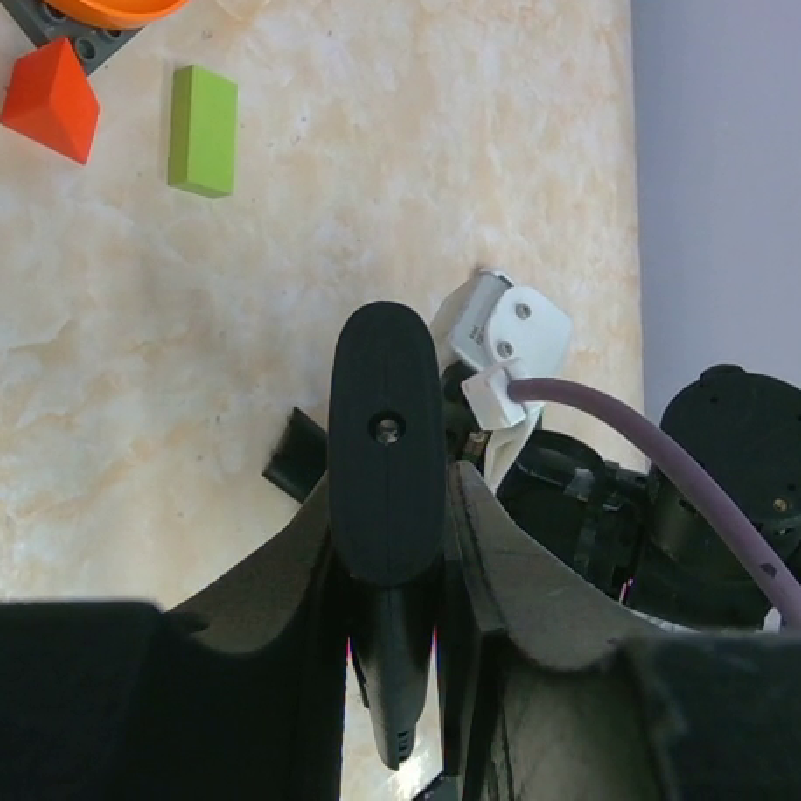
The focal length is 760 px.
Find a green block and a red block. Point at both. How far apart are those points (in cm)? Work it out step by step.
Green block: at (203, 130), depth ≈ 32.2 cm
Red block: at (49, 102), depth ≈ 25.3 cm
Difference in the image plane ≈ 3.6 cm
Depth difference = 32.2 − 25.3 = 6.9 cm
Total distance = √(difference in the image plane² + depth difference²) = √(3.6² + 6.9²) = 7.8 cm
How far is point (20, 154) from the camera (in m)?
0.272
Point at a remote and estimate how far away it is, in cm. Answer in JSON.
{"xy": [385, 427], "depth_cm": 10.0}
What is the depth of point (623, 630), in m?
0.081
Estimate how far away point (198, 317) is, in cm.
33.7
